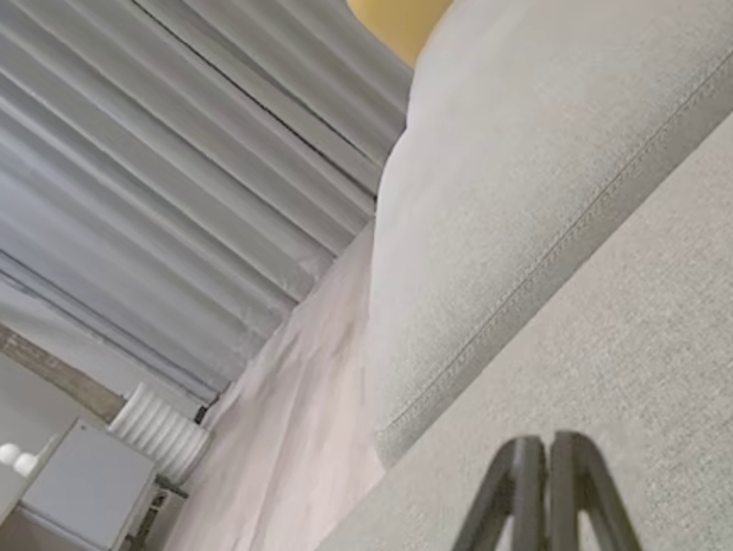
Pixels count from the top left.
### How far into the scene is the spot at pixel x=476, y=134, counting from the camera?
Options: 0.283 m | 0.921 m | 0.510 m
0.921 m

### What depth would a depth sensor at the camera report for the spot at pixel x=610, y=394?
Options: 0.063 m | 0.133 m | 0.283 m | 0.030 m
0.283 m

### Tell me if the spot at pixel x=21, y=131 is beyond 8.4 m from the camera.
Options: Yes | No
No

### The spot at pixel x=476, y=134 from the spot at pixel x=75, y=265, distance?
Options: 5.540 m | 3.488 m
3.488 m

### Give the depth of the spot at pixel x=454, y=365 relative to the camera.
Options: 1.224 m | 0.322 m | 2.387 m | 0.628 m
0.628 m

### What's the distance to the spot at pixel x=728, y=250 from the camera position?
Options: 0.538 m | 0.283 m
0.283 m

